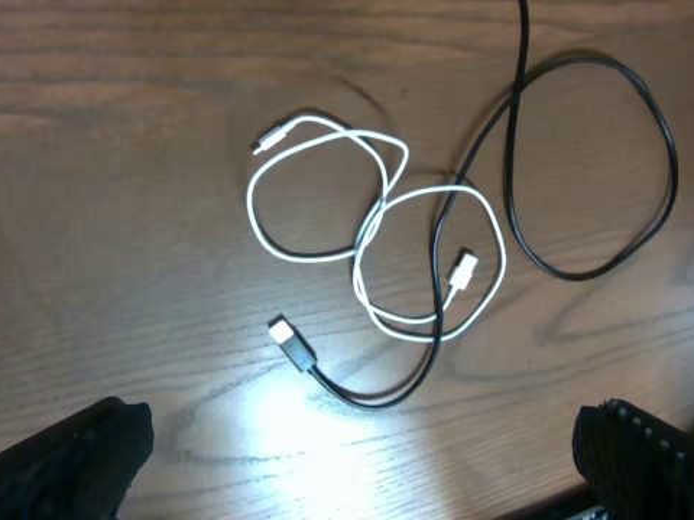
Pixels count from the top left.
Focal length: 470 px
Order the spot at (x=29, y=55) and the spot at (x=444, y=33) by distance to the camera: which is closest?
The spot at (x=29, y=55).

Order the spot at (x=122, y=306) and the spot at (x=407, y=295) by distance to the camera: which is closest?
The spot at (x=122, y=306).

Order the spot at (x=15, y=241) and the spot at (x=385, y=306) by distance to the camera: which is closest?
The spot at (x=15, y=241).

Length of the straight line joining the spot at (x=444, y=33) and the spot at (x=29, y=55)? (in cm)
My estimate is 25.3 centimeters.

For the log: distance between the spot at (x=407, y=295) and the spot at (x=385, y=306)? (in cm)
Roughly 1.8 centimeters.

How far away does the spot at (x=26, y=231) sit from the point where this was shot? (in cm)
28.0 centimeters or so.

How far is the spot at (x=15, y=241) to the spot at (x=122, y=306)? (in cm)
approx 6.9 centimeters

